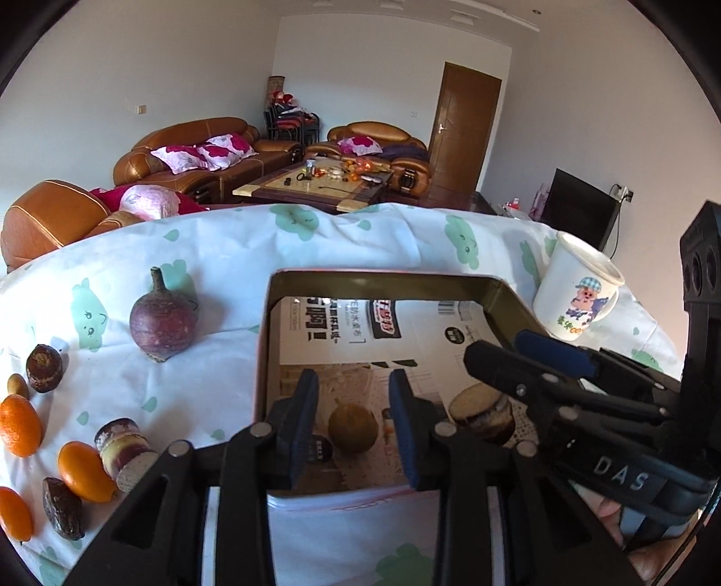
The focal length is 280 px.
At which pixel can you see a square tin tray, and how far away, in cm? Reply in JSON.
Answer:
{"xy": [505, 293], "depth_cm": 21.8}

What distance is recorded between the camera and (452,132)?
11.115ft

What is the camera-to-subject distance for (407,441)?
78mm

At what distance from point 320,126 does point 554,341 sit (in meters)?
4.502

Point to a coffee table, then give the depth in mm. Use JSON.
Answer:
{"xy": [316, 185], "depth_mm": 1570}

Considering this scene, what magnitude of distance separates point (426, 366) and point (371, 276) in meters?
0.078

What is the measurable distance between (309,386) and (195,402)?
3.93 inches

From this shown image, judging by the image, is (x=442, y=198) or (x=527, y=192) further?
(x=442, y=198)

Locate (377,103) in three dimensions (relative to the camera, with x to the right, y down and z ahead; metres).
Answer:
(0.378, -3.035, 3.250)

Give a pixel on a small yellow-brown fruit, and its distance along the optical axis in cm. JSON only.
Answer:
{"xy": [353, 427], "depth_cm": 13.4}

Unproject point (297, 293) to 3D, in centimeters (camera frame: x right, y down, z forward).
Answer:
(-4.2, -1.1, 20.7)

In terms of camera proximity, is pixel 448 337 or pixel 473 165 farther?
pixel 473 165

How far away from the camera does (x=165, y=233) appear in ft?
0.608

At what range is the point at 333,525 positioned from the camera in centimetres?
10.7

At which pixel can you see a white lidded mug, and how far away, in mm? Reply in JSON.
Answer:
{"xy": [577, 293], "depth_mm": 210}

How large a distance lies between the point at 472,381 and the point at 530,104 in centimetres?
386.9

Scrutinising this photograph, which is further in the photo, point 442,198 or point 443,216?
point 442,198

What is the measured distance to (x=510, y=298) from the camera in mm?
212

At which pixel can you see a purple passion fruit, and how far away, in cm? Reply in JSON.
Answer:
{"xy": [163, 320], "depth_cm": 14.9}

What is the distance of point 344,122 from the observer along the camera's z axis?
137.80 inches

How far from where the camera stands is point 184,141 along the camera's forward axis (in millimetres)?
1883

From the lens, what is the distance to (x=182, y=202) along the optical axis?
1.074 m
